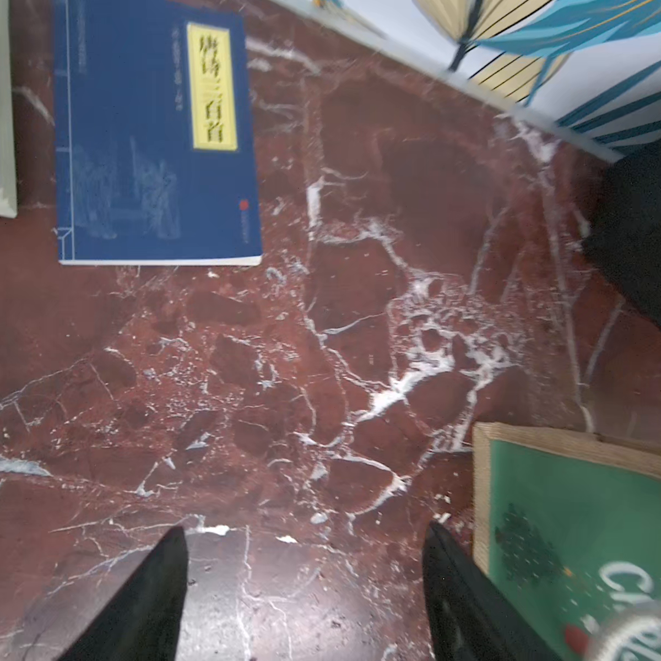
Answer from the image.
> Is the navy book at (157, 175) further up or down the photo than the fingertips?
Up.
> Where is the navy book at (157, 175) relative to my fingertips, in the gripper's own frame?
0.102 m to the left, then 0.061 m up, then 0.212 m forward.
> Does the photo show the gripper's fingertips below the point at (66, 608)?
No.
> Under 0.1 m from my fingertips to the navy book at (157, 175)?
No.
